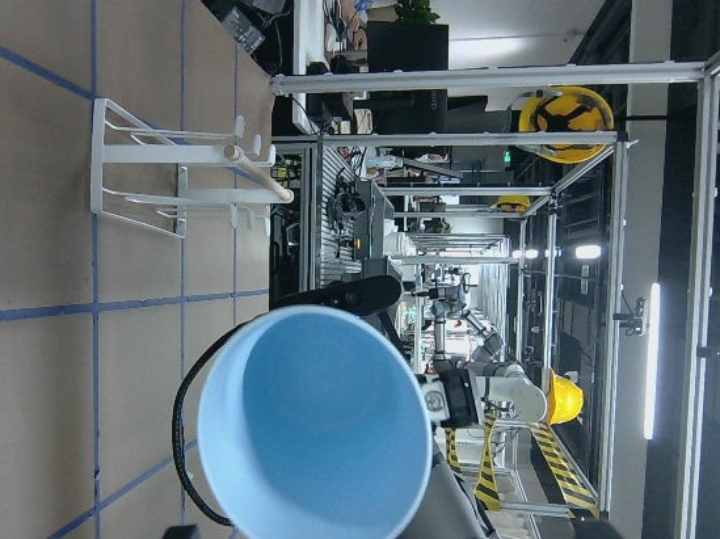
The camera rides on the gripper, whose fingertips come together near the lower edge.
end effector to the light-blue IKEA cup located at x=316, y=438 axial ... 11cm
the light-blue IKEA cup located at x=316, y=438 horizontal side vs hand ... left
